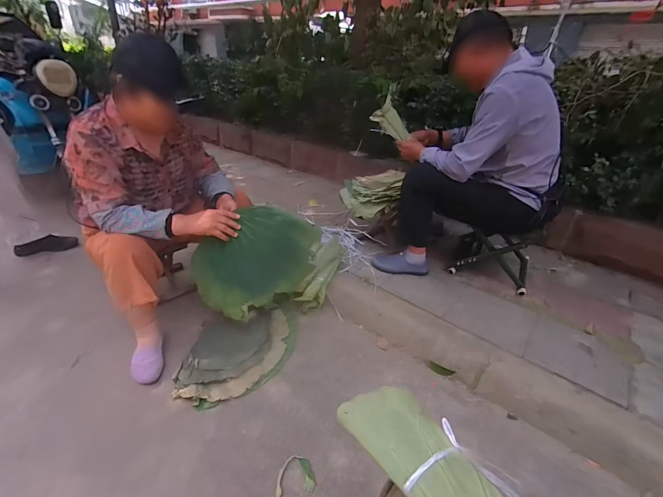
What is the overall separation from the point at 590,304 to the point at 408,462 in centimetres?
141.1

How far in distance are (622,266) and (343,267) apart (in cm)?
136.4

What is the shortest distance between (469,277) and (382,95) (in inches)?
48.97

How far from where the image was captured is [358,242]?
172.7 centimetres

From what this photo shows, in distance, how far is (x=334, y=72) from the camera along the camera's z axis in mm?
2118

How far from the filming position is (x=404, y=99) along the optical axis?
6.133 ft

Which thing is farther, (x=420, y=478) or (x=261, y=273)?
(x=261, y=273)

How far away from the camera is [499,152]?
1231 millimetres

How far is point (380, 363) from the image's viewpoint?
1142 millimetres

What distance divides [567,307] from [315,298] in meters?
1.061

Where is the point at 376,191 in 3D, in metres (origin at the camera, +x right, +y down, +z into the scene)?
(0.218, -0.276, 1.534)

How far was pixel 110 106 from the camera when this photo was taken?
38.06 inches

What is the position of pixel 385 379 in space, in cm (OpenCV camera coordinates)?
(18.0, 43.3, 105.9)

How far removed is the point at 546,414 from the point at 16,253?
7.791 feet

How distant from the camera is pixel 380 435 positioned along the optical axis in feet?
1.473

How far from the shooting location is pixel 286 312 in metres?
1.399

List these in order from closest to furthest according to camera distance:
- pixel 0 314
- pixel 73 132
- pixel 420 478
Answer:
pixel 420 478 < pixel 73 132 < pixel 0 314

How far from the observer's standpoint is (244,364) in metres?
1.117

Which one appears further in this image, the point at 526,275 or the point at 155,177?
the point at 526,275

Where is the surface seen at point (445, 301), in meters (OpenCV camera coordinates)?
(0.473, 0.219, 1.322)

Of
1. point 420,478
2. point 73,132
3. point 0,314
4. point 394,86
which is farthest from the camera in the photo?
point 394,86

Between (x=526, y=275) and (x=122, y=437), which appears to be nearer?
(x=122, y=437)

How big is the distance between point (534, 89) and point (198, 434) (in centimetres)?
152.5
